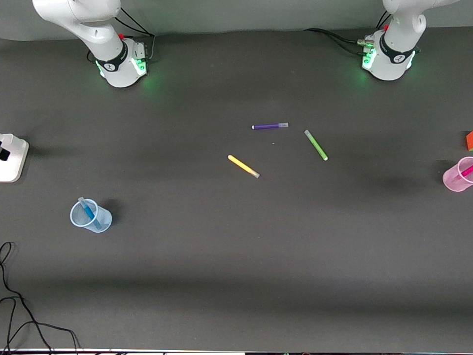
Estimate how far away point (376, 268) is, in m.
0.99
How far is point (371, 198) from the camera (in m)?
1.07
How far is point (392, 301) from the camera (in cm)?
95.5
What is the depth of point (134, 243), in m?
1.05
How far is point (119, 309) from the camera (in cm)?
98.0
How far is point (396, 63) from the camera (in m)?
1.15
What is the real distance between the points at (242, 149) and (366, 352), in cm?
74.0
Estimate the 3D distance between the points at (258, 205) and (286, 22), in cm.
77.3
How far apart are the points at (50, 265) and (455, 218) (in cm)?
130.8
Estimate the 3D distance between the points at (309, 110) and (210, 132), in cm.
37.9
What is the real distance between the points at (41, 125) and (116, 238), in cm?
55.9
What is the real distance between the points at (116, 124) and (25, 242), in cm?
50.3
